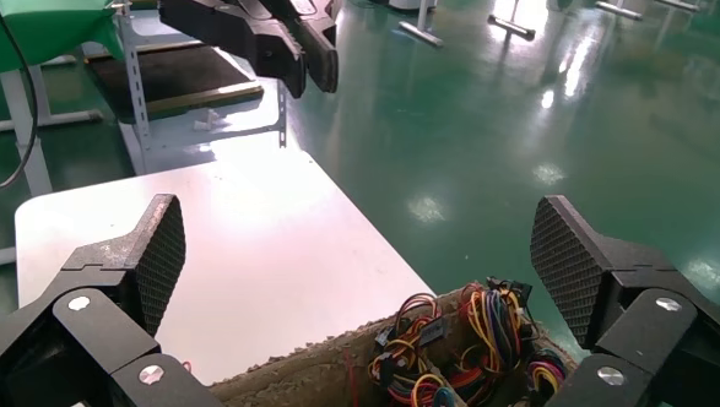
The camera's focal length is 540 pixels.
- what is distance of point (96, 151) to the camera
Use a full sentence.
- The camera's distance to point (96, 151) comes out to 229 centimetres.
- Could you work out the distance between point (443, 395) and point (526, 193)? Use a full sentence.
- The Euclidean distance from point (443, 395) to point (526, 193) measures 212 centimetres.
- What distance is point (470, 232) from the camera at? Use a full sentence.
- The depth of point (470, 232) is 213 centimetres.
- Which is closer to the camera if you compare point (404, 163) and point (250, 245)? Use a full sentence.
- Checking point (404, 163) against point (250, 245), the one with less depth is point (250, 245).
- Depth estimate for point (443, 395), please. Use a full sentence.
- From where the picture was taken, point (443, 395) is about 36 centimetres away.
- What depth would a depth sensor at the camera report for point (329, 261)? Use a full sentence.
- Point (329, 261) has a depth from the camera of 89 centimetres.
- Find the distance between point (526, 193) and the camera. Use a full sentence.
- The depth of point (526, 193) is 237 centimetres.
